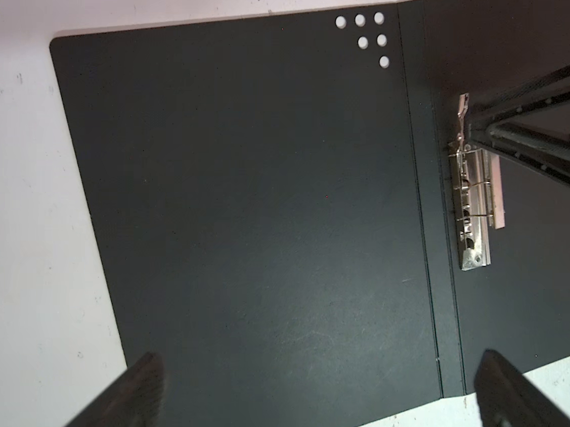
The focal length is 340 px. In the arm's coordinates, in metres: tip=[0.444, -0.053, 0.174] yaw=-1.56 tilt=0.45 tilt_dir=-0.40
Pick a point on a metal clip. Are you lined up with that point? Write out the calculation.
Metal clip: pixel (475, 165)
Spot straight below the gripper: (268, 245)
Offset right in the image ~ 0.162 m
Offset up in the image ~ 0.054 m
Image right, in the arm's axes = (cos(yaw), sin(yaw)) = (cos(-1.56), sin(-1.56)) = (0.011, -1.000)
Image up, in the arm's axes = (-sin(yaw), cos(yaw)) = (1.000, 0.011)
Move = offset right * image right + offset up * image up = 0.162 * (0.011, -1.000) + 0.054 * (1.000, 0.011) = (0.056, -0.161) m
New position = tip + move = (0.444, -0.053) + (0.056, -0.161) = (0.500, -0.214) m
Distance to move = sqrt(0.056**2 + (-0.161)**2) = 0.170 m
Lined up (within 0.02 m)? 0.170 >= 0.02, so no
